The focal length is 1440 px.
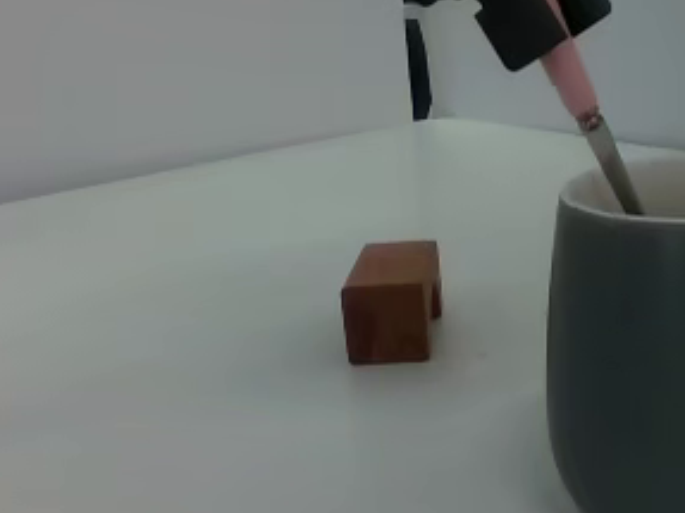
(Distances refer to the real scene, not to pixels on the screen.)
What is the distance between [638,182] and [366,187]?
1.476ft

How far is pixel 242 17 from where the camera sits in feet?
3.08

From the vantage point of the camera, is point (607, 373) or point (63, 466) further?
point (63, 466)

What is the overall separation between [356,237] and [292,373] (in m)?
0.19

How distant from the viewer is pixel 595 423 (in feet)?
1.14

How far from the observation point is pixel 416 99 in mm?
1024

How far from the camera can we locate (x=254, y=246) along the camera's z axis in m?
0.71

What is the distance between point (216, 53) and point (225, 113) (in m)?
0.04

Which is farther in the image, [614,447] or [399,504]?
[399,504]

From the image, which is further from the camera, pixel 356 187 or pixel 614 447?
pixel 356 187

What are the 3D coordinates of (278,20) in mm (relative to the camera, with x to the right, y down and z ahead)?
(-42, -156, 950)

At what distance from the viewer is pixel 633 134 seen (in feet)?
2.81

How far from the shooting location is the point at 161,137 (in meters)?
0.93

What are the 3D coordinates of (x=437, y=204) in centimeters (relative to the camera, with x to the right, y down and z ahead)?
(5.0, -2.8, 75.9)

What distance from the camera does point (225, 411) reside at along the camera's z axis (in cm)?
48.9

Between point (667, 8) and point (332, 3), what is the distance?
0.25 metres

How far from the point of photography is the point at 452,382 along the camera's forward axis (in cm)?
49.1
